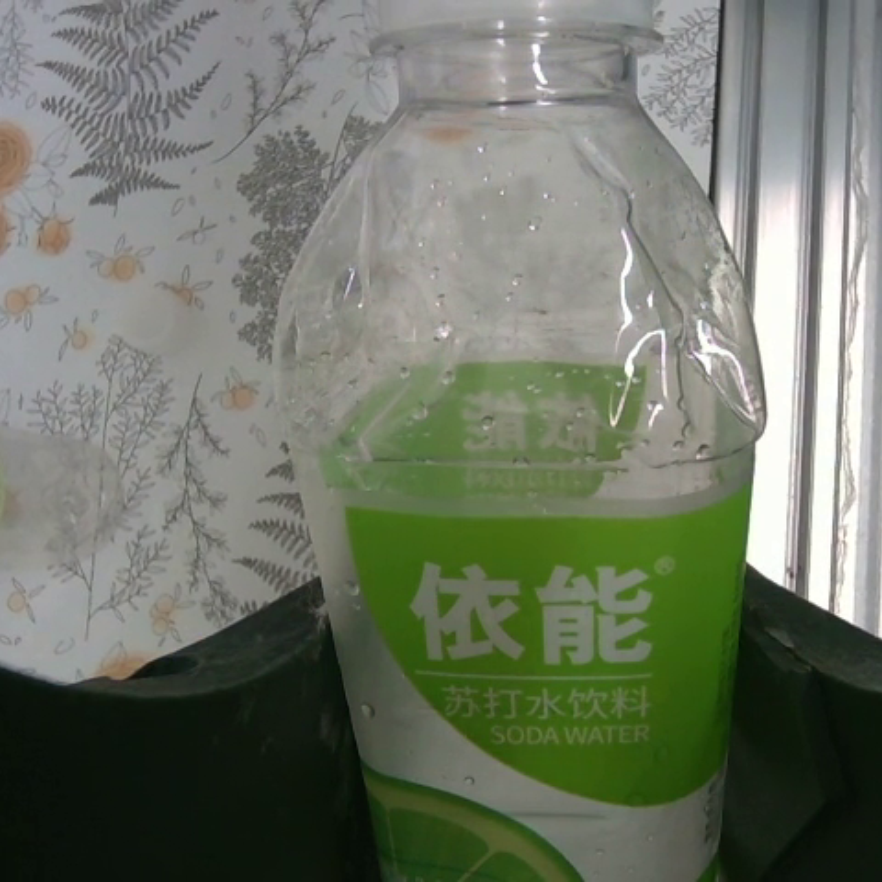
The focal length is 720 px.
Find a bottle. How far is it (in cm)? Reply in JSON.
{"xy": [43, 495], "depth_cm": 34.4}
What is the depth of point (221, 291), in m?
0.356
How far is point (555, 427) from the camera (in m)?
0.071
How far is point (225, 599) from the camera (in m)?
0.340
